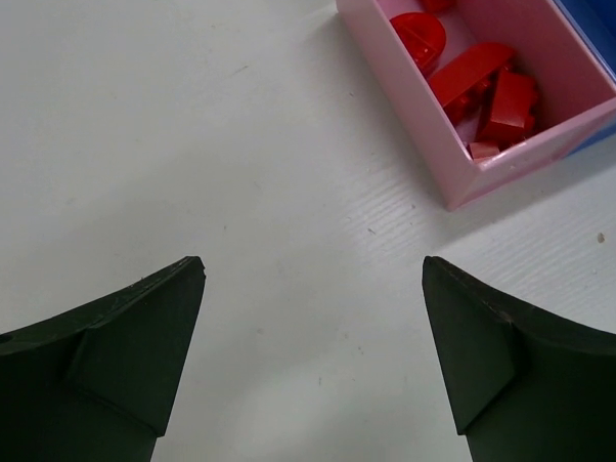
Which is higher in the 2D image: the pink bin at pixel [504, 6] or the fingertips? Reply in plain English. In the 2D image, the pink bin at pixel [504, 6] appears higher than the fingertips.
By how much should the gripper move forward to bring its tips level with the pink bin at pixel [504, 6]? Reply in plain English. The forward offset of the pink bin at pixel [504, 6] from the gripper's fingertips along the approach axis is 14.5 cm.
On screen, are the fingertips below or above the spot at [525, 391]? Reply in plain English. In the 2D image, the fingertips are above the spot at [525, 391].
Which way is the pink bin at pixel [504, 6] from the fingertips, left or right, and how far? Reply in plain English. Taken left-right from the claw, the pink bin at pixel [504, 6] is located 10.4 cm to the right.
